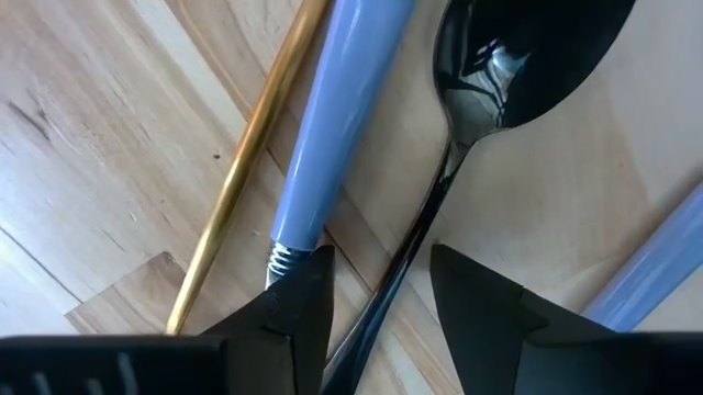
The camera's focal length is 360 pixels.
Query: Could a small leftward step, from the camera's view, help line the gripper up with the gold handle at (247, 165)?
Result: yes
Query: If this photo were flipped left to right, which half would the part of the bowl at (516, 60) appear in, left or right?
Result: left
